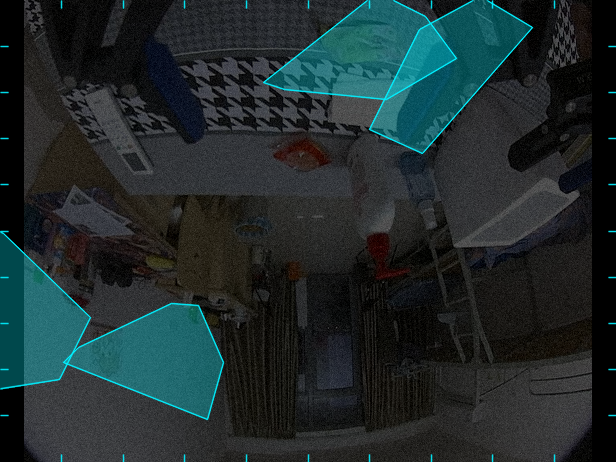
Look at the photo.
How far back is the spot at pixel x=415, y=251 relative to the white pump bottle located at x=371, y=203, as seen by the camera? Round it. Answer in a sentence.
I'd say 260 cm.
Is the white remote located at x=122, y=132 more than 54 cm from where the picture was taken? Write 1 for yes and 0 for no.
0
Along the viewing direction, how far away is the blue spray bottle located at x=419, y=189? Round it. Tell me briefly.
34 cm from the camera.
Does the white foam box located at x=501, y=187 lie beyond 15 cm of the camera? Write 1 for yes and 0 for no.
1
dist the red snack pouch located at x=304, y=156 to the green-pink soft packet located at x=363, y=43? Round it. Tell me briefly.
Somewhere around 19 cm.
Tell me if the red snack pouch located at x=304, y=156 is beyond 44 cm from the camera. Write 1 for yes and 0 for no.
0
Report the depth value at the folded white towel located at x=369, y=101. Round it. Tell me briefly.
26 cm from the camera.
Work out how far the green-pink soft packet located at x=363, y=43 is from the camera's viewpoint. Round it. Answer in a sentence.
The depth is 18 cm.
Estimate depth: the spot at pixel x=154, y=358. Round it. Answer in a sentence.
It's about 143 cm away.
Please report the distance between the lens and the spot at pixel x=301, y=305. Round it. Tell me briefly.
Approximately 374 cm.
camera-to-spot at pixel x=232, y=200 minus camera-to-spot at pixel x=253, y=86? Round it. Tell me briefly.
Roughly 163 cm.
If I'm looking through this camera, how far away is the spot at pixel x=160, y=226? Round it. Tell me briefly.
Close to 76 cm.
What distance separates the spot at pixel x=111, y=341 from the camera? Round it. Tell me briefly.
About 96 cm.
